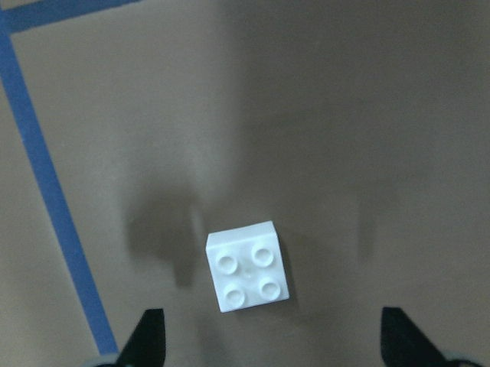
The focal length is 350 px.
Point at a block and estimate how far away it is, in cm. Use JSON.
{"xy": [243, 255], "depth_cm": 15.9}
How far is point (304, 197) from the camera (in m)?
0.174
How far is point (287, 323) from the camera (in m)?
0.186
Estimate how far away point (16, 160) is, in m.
0.165
